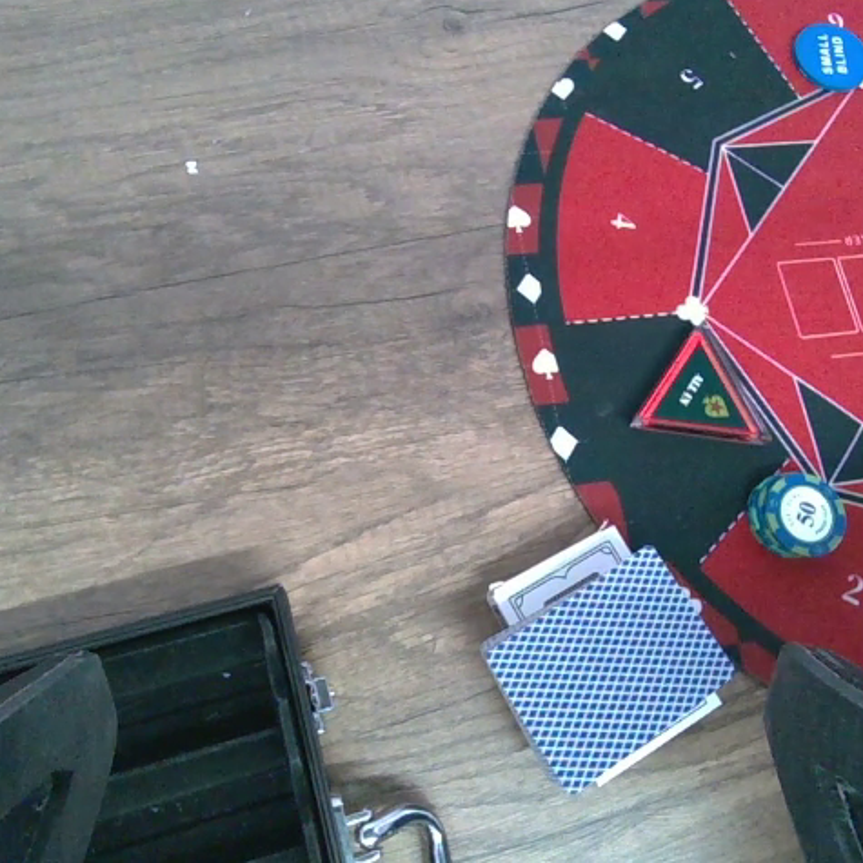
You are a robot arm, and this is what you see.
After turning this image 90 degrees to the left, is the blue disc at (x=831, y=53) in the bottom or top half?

top

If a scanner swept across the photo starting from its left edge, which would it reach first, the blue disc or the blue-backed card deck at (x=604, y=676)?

the blue-backed card deck

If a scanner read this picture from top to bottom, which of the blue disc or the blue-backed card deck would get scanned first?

the blue disc

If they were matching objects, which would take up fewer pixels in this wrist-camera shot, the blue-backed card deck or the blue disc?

the blue disc

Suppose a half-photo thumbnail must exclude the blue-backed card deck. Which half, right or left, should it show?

left

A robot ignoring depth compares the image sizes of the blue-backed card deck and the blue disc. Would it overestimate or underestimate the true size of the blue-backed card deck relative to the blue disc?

overestimate

